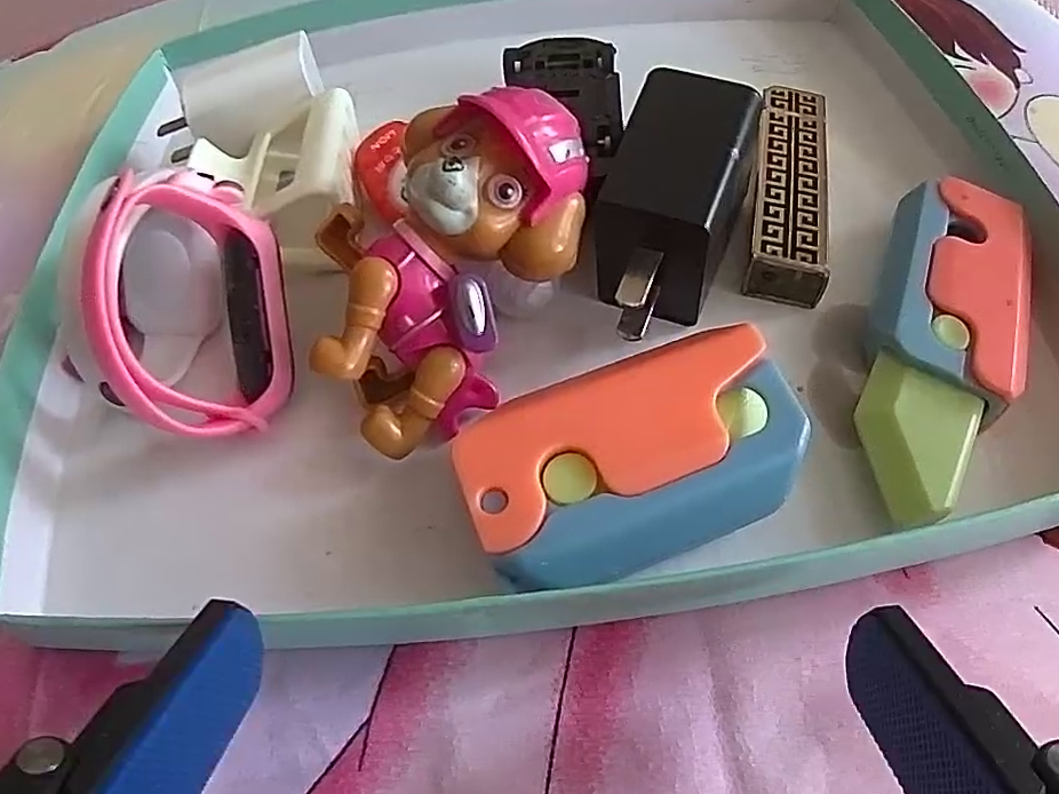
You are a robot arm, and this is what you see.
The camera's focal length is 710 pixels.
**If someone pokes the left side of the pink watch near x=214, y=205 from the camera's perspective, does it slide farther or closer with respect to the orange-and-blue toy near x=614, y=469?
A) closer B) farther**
A)

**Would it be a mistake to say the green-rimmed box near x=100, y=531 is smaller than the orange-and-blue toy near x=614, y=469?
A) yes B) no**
A)

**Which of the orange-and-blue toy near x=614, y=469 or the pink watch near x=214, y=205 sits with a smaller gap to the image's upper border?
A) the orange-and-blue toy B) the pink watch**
B)

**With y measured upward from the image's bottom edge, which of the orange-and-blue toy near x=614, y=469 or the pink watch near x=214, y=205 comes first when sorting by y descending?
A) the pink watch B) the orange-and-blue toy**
A)

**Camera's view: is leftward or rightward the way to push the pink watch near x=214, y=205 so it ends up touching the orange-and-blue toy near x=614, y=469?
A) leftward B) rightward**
B)

